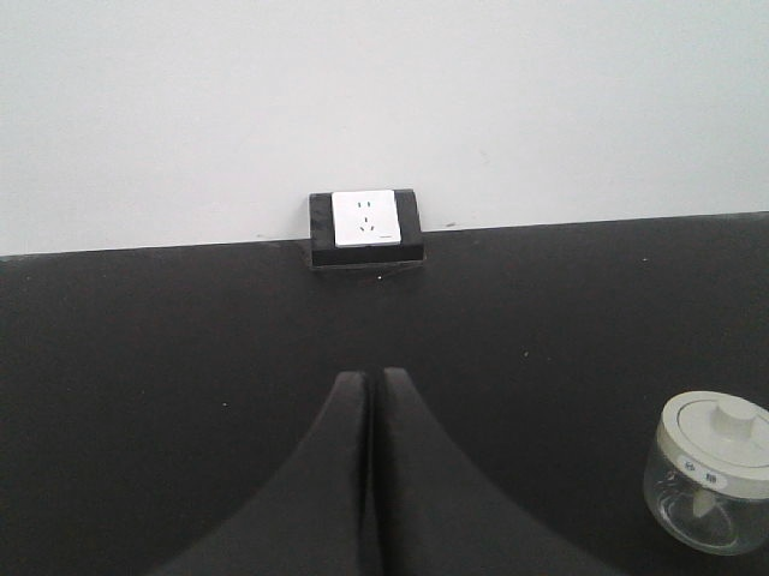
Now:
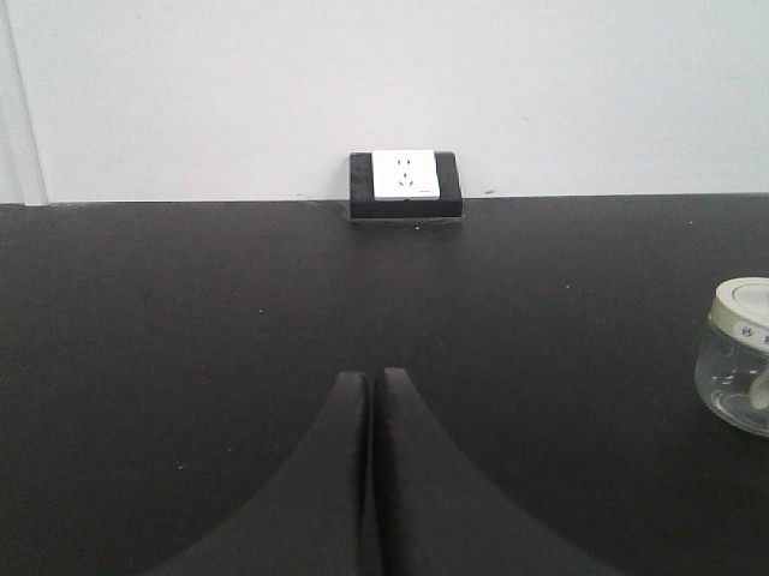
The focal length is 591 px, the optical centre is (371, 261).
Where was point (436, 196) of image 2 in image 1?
[398, 241]
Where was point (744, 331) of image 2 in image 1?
[687, 465]
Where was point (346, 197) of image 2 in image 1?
[308, 237]
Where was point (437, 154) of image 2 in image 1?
[397, 192]
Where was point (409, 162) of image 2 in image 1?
[369, 205]
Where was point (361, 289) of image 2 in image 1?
[324, 369]
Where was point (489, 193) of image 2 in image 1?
[450, 226]
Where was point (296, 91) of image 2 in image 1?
[251, 136]
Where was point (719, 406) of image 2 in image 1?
[664, 514]
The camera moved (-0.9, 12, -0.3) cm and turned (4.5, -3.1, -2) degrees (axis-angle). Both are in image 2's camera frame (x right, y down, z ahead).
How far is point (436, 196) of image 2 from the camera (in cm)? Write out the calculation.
In image 1: (398, 241)
Lens distortion: small
Corrected for the turn = (398, 241) rotated by (-4.5, 3.1, 2) degrees = (430, 289)
Parallax in y = 289 - 196 = 93 px
Pixels from centre = 289 - 261 = 28 px
Depth = (focal length · move down - pixels from centre · move ahead) / parallax = (591 · 12 - 28 · (-0.3)) / 93 = (7092 - (-8.4)) / 93 = 7100.4 / 93 = 76.3 cm
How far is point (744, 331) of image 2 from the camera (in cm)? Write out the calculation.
In image 1: (687, 465)
Lens distortion: small
Corrected for the turn = (687, 465) rotated by (-4.5, 3.1, 2) degrees = (732, 538)
Parallax in y = 538 - 331 = 207 px
Pixels from centre = 538 - 261 = 277 px
Depth = (focal length · move down - pixels from centre · move ahead) / parallax = (591 · 12 - 277 · (-0.3)) / 207 = (7092 - (-83.1)) / 207 = 7175.1 / 207 = 34.7 cm
